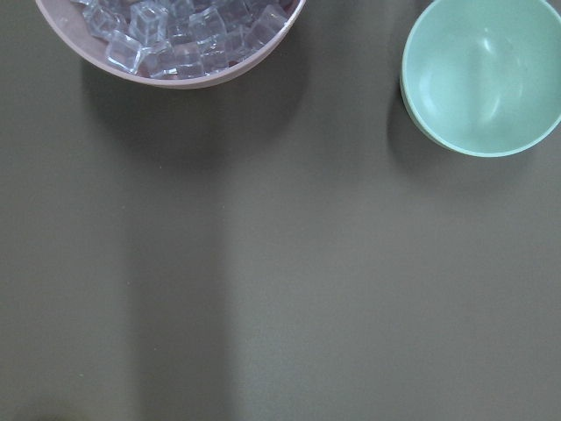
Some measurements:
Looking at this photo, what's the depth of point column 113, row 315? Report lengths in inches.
I'd estimate 14.4 in.
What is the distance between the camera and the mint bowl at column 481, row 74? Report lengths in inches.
Estimated at 13.9 in.
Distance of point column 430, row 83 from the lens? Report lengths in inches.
Around 14.0 in.
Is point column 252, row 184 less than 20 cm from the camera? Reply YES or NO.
NO
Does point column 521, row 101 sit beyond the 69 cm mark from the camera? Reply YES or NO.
NO
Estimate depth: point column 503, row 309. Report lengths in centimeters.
Roughly 36.7 cm.
